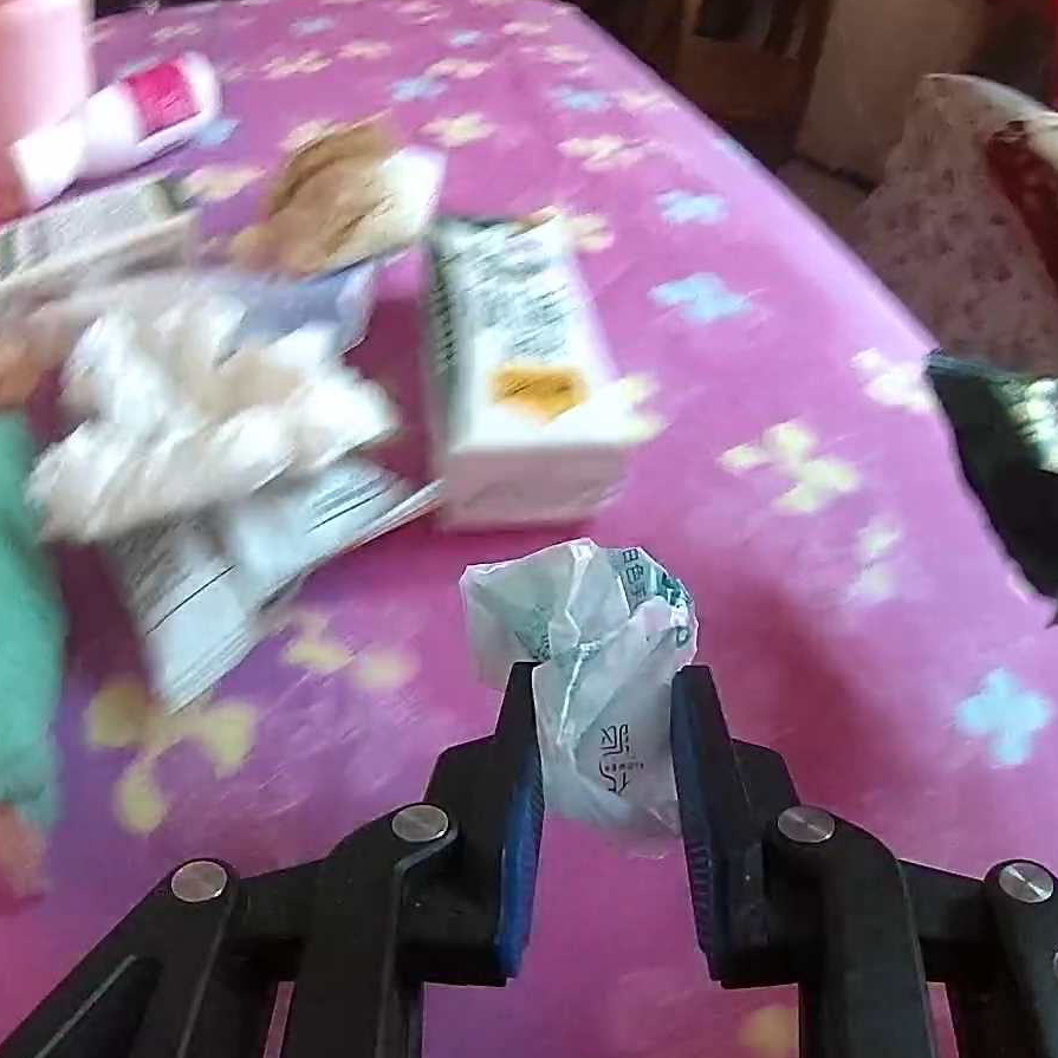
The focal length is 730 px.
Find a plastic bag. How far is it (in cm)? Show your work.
Position in the image: (608, 625)
Endpoints: (559, 813), (585, 539)
Apparent span = sqrt((585 - 559)^2 + (813 - 539)^2) = 275 px
Actual span: about 4.7 cm
Depth = focal length * actual span / apparent span = 730 * 4.7 / 275 = 12.5 cm
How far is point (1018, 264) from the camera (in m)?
0.751
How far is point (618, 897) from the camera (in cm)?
15.5
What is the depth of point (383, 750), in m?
0.163
